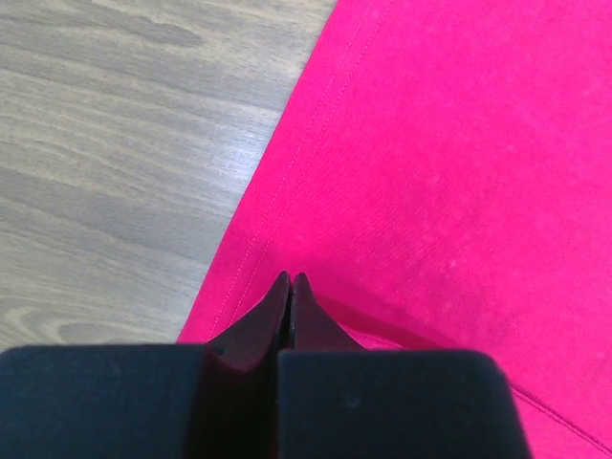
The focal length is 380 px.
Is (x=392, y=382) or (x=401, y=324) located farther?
(x=401, y=324)

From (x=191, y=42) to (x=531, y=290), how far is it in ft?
0.654

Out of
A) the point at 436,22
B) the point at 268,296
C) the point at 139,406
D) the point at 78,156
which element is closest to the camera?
the point at 139,406

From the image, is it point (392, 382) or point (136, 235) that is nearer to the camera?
point (392, 382)

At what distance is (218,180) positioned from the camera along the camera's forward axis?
18.4 cm

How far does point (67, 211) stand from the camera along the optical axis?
0.192 meters

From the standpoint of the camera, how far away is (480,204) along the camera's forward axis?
0.173 meters

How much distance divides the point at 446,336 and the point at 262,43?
0.165 m

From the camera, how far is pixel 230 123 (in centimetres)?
17.9

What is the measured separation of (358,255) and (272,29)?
0.372ft

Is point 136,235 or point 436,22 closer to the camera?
point 436,22

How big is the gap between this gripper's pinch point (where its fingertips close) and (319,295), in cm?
3.9

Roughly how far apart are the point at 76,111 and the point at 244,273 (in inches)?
4.58

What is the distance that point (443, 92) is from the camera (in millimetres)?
168

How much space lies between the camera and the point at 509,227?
0.174 metres

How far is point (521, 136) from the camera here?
168 millimetres

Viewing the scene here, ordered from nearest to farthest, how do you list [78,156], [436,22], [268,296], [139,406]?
[139,406] < [268,296] < [436,22] < [78,156]

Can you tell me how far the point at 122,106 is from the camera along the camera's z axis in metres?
0.182

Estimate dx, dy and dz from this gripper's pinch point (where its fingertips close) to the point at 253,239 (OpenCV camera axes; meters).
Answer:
(-0.020, -0.016, 0.035)

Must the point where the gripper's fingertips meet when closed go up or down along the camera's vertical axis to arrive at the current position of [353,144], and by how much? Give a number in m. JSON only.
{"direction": "up", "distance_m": 0.060}

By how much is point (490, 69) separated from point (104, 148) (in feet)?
0.613

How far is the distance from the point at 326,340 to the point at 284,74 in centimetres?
13.6

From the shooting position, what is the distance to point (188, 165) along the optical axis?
18.4cm

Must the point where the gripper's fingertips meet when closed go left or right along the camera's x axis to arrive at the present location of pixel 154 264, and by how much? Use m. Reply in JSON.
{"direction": "left", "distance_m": 0.073}

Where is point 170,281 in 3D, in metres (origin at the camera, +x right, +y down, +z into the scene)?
(-0.071, 0.025, 0.193)

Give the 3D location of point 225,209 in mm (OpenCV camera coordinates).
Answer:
(-41, -12, 186)

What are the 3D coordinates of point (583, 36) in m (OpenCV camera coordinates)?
(0.119, -0.085, 0.161)
